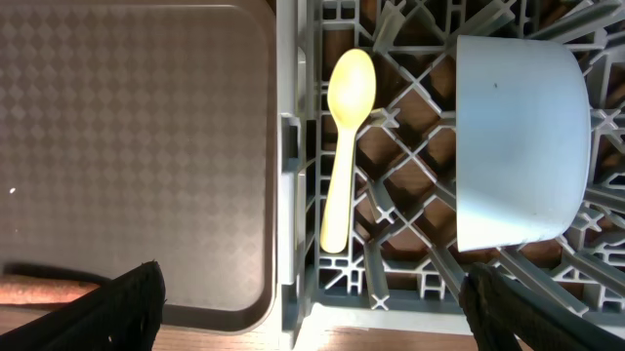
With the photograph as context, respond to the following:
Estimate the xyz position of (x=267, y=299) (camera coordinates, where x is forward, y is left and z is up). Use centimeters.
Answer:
(28.7, 3.9, -11.4)

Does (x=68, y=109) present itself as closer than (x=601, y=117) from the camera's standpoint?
No

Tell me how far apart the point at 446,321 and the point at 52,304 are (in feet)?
1.167

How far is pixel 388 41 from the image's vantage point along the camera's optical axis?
20.0 cm

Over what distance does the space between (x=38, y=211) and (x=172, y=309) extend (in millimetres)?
161

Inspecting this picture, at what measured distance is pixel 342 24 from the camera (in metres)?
0.232

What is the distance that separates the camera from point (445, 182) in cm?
24.1

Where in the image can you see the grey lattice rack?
(391,209)

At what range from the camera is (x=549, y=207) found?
0.136 metres

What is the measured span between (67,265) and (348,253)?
27.7 centimetres

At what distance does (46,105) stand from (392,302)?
0.350m

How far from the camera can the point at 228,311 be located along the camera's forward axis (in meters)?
0.298

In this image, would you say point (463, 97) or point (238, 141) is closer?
point (463, 97)

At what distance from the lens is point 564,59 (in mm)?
131

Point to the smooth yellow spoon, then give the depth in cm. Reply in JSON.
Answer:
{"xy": [344, 146], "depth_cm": 23.2}

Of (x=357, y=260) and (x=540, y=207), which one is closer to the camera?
(x=540, y=207)

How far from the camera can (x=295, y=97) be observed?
6.48 inches

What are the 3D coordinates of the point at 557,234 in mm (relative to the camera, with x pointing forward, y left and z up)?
(149, -117, -29)

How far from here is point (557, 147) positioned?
127 millimetres
